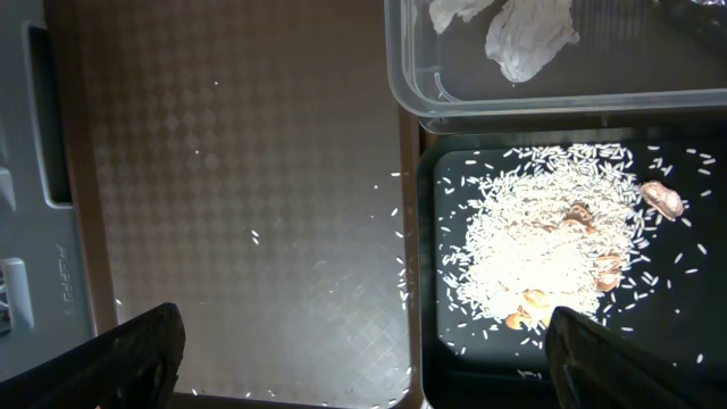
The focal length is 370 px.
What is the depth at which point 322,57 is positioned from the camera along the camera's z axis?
26.7 centimetres

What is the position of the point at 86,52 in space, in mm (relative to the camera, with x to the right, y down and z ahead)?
(-232, -128, 310)

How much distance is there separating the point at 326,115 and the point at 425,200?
3.75 inches

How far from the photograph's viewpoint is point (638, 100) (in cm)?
14.3

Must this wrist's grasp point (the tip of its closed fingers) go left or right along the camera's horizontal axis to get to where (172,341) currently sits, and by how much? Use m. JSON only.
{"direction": "left", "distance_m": 0.046}

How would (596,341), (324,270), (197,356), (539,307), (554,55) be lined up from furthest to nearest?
(197,356) > (324,270) > (539,307) > (554,55) > (596,341)

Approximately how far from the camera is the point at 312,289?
0.956 feet

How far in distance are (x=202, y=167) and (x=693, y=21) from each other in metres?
0.34

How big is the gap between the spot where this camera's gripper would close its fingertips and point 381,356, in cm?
20.9

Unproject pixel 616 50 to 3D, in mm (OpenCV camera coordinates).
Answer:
(155, -92, 220)

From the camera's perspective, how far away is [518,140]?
245 mm

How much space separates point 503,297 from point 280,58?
0.779 feet

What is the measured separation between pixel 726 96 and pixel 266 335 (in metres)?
0.31

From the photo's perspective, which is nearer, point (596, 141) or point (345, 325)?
point (596, 141)

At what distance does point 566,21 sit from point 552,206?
0.374 feet

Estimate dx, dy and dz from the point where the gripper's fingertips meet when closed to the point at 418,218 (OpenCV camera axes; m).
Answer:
(0.042, -0.024, 0.169)

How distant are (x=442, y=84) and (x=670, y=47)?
0.433ft

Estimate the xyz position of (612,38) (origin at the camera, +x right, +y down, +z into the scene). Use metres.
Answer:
(0.152, -0.099, 0.220)

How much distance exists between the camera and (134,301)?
1.087 feet

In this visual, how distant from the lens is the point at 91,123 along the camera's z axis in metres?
0.32

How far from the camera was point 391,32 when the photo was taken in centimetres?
15.8

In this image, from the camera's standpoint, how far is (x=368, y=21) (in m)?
0.26

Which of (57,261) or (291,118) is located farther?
(57,261)

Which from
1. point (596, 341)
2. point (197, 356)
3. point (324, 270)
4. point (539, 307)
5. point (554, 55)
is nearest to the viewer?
point (596, 341)

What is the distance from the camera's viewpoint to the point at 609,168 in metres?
0.23

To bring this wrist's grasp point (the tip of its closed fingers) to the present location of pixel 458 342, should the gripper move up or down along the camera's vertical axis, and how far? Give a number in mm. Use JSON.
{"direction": "down", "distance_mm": 68}
